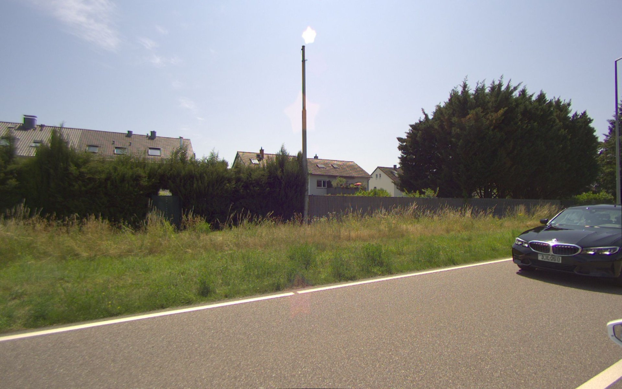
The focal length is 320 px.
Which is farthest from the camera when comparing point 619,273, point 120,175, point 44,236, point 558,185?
point 558,185

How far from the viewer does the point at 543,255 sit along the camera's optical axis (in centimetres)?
716

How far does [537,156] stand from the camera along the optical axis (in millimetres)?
24840

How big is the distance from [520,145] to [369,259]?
2287 centimetres

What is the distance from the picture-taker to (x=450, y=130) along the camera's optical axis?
81.3ft

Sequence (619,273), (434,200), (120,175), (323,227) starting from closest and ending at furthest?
(619,273)
(323,227)
(120,175)
(434,200)

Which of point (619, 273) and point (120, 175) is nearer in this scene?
point (619, 273)

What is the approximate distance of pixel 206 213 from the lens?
52.7ft

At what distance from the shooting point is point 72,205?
13273mm

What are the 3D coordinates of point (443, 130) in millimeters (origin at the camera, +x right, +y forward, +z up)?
(11157, 27246, 5481)

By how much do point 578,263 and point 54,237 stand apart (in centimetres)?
1152

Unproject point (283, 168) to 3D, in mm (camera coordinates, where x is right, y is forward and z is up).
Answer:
(-1682, 17878, 1526)

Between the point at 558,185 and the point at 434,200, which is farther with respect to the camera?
the point at 558,185

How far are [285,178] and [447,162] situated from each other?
56.6ft

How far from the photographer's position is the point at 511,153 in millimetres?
24109

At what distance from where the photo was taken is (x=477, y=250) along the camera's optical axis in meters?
8.83

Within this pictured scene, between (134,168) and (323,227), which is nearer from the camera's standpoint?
(323,227)

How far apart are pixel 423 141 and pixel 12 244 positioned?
28.6 meters

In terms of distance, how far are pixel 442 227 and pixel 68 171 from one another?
16.0 meters

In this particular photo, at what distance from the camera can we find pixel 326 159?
57663 millimetres

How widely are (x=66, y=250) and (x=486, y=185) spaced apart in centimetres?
2972

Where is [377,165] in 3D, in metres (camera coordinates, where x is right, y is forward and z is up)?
(12.94, 64.67, 6.05)

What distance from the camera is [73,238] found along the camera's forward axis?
758cm
